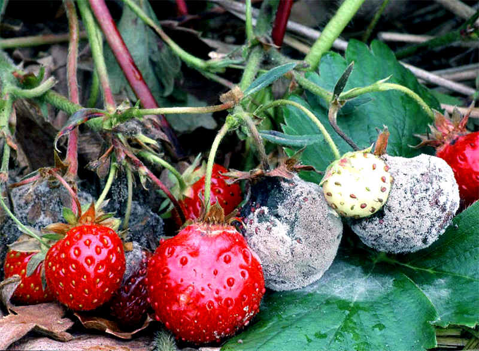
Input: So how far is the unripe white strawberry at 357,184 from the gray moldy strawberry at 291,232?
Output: 24 millimetres
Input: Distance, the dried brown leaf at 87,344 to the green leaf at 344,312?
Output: 71 millimetres
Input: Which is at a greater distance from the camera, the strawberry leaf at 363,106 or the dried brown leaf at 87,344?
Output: the strawberry leaf
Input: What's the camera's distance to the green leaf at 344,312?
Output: 256 millimetres
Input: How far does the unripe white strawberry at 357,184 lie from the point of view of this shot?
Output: 239 millimetres
